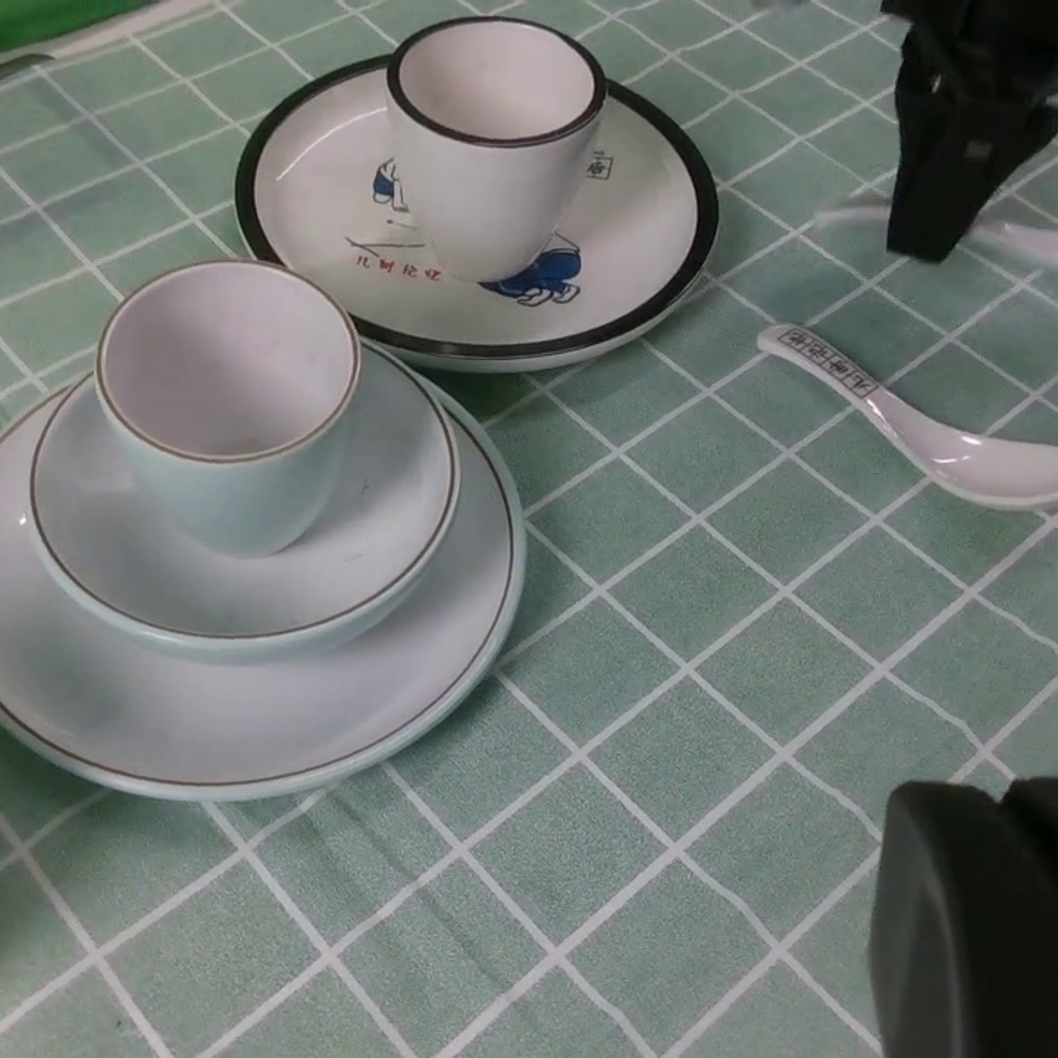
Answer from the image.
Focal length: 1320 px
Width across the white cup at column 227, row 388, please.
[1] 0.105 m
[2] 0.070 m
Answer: 2
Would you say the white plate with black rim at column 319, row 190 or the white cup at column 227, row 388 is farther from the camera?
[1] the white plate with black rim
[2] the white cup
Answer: 1
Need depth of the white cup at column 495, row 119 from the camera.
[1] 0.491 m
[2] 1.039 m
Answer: 1
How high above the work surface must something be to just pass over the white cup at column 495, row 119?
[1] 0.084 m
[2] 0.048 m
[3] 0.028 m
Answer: 1
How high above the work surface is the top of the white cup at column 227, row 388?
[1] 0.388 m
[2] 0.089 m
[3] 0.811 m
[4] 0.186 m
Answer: 2
